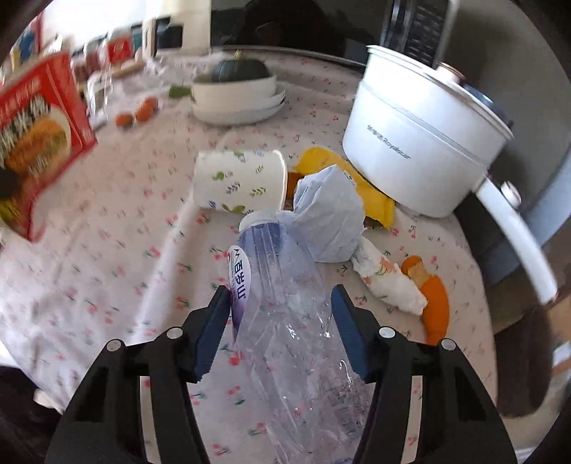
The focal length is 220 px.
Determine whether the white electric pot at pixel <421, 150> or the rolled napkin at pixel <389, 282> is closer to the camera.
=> rolled napkin
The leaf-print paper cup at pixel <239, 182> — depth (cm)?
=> 17.9
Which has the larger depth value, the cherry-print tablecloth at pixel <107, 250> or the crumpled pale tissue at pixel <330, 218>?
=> cherry-print tablecloth
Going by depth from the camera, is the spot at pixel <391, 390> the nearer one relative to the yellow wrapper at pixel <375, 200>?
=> Yes.
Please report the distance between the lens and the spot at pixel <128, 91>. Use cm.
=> 38.2
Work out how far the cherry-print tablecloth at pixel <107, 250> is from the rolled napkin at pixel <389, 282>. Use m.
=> 0.275
